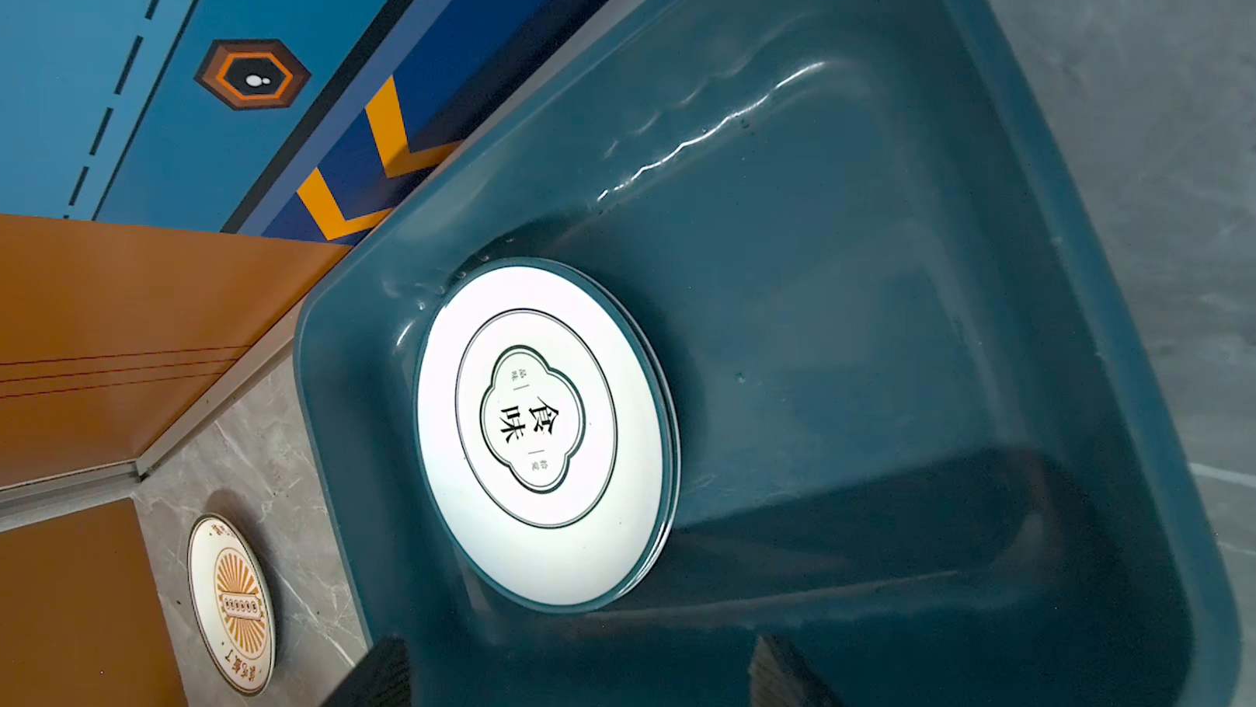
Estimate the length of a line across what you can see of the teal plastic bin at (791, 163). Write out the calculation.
Actual span ≈ 35.1 cm
Opposite edges: (357, 597), (1112, 280)
Span in pixels = √((1112 − 357)² + (597 − 280)²) = 819 px
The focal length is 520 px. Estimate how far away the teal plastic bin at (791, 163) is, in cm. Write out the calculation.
Distance = focal length × actual span ÷ span in pixels = 520 × 35.1 ÷ 819 = 22.3 cm
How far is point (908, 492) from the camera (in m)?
0.209
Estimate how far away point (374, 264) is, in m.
0.283
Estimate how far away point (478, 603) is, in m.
0.342
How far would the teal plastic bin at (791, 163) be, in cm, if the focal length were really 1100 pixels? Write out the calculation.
Distance = focal length × actual span ÷ span in pixels = 1100 × 35.1 ÷ 819 = 47.1 cm
